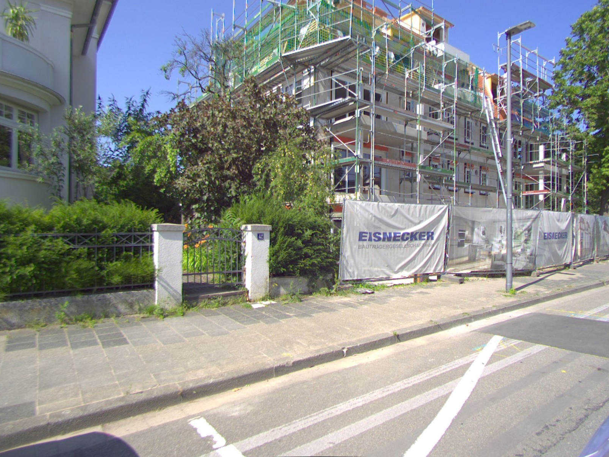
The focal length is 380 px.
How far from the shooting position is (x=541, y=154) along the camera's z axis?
84.0 ft

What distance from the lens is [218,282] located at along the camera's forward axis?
799 cm

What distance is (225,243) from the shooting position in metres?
7.68

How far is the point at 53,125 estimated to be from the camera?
11.4 m

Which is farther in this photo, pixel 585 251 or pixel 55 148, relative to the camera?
pixel 585 251

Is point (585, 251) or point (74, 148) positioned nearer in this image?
point (74, 148)

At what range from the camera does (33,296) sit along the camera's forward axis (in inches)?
217

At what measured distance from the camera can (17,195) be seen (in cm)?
990

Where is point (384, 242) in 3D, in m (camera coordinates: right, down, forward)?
(1.89, 0.32, 8.87)

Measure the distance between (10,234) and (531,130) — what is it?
27896mm

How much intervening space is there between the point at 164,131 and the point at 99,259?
16.1 feet

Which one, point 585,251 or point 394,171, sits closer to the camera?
point 585,251

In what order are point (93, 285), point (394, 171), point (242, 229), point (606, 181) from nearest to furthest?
point (93, 285) < point (242, 229) < point (394, 171) < point (606, 181)

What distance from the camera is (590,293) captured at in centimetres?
875

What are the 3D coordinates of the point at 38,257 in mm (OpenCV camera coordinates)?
(-3755, 393, 5507)

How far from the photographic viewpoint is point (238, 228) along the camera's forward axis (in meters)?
7.32

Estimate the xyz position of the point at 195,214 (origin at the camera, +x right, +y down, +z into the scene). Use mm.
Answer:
(-2850, -358, 10037)

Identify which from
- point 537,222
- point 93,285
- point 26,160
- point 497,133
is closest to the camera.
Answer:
point 93,285

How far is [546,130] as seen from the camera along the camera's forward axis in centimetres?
2458

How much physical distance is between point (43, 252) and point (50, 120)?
7.75 metres

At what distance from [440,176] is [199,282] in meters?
12.9

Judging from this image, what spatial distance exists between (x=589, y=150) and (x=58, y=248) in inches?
1289

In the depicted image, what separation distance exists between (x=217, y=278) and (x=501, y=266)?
326 inches
